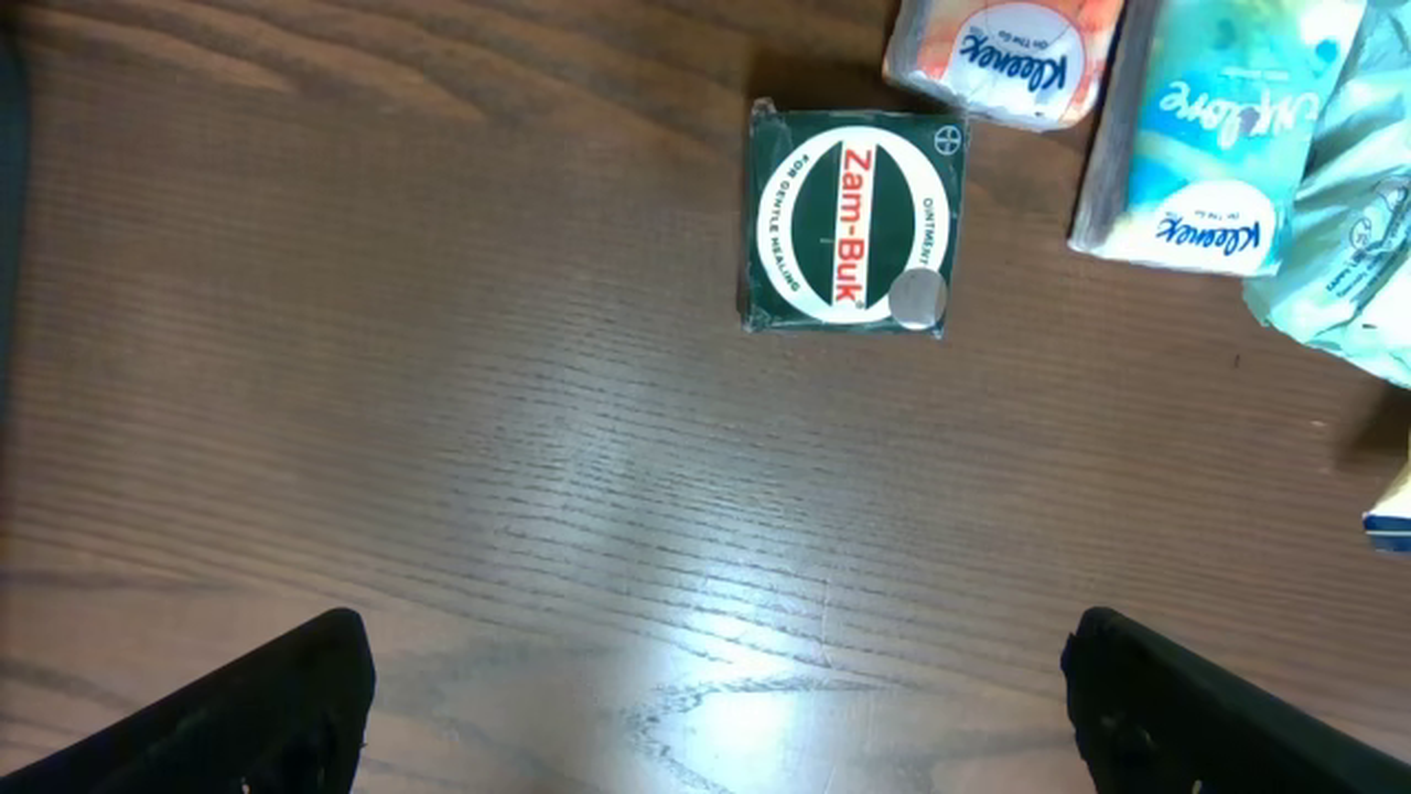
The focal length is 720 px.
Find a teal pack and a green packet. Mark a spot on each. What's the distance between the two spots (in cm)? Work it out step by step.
Teal pack: at (1334, 298), depth ~ 20.1 cm
Green packet: at (854, 175), depth ~ 20.1 cm
Gap across the image ~ 14.1 cm
Depth gap = 20.1 - 20.1 = 0.0 cm
Distance = sqrt(gap across the image**2 + depth gap**2) = sqrt(14.1**2 + 0.0**2) = 14.1 cm
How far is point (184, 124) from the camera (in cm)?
22.4
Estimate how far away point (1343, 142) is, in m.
0.202
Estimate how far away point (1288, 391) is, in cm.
23.8
